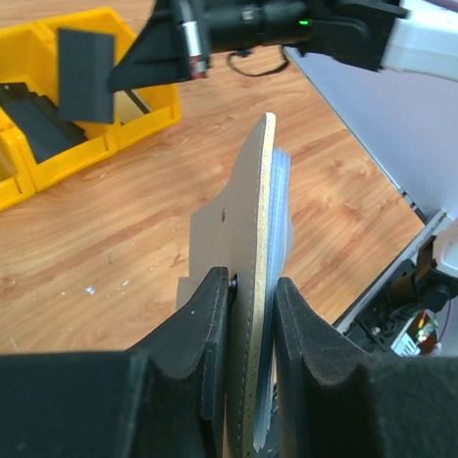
### Where along the depth axis is the holder at pixel <263, 214>, counting from the camera? Write numbers in words.
thirteen centimetres

### Follow the gripper's pointing line: does it get within 1 centimetre of the holder at pixel <263, 214>? Answer yes or no.
no

